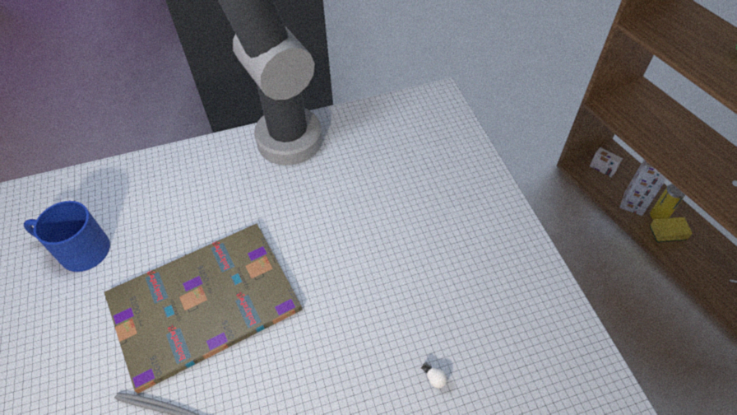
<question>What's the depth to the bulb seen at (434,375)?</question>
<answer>approx. 70.3 cm</answer>
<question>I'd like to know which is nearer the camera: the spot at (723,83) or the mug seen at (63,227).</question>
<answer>the mug seen at (63,227)</answer>
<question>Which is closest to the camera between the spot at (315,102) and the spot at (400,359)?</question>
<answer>the spot at (400,359)</answer>
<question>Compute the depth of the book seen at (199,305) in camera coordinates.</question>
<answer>approx. 77.7 cm</answer>
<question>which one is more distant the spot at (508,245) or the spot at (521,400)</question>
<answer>the spot at (508,245)</answer>
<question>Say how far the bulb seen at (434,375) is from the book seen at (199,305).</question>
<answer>approx. 34.0 cm</answer>
